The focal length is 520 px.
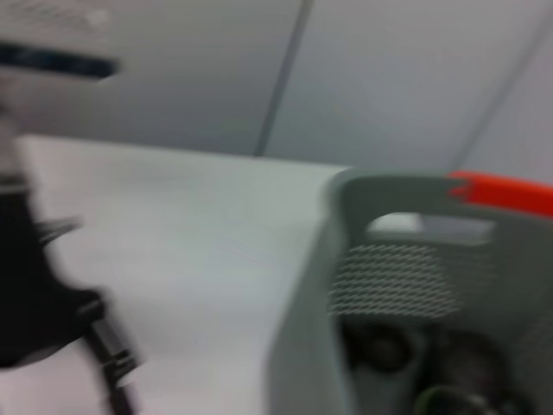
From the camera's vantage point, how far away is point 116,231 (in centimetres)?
53.5

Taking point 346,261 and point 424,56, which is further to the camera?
point 424,56

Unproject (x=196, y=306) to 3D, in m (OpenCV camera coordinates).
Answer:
(-0.080, 0.090, 0.494)

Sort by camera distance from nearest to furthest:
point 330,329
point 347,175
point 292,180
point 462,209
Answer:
point 330,329 → point 347,175 → point 462,209 → point 292,180

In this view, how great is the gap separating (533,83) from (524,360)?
0.369 meters

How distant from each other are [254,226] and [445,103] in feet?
1.215

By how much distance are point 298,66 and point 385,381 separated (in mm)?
437

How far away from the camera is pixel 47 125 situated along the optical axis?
729mm

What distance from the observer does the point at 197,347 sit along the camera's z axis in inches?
18.17

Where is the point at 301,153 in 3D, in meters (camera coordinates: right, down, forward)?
(0.030, -0.090, 0.819)

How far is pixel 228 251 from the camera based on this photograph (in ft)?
1.822

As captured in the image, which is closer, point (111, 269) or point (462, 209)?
point (462, 209)

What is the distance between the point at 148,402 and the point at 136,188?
253 mm

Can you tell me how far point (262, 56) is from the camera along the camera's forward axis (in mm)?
708

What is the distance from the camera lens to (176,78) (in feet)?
2.327

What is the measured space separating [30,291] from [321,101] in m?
0.576

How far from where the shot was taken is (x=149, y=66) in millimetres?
692

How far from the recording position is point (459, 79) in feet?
2.452

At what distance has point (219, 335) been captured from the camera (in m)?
0.477

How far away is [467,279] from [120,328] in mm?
317

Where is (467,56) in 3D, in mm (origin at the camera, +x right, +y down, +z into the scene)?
(254, -211, 723)

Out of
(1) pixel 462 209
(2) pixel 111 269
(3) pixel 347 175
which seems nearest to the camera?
(3) pixel 347 175
